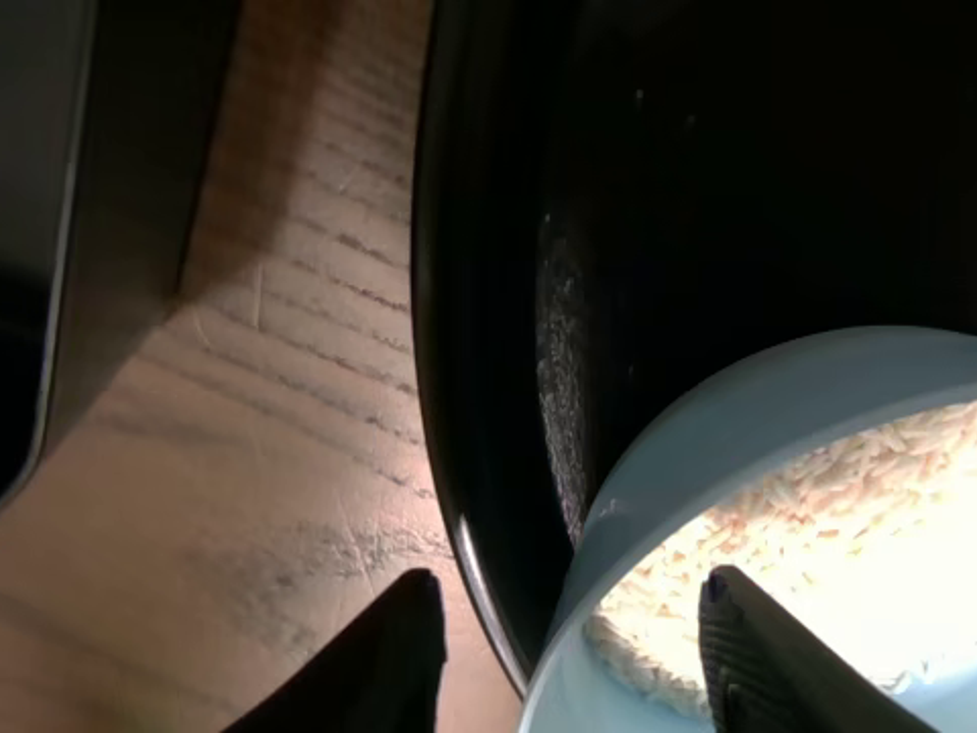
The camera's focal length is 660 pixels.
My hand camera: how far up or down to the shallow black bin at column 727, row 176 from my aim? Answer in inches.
2.1 inches up.

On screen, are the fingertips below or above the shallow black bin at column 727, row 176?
Below.

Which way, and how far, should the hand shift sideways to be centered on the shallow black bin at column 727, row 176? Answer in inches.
1.0 inches to the right.

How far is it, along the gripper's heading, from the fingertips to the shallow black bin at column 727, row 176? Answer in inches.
1.3 inches.

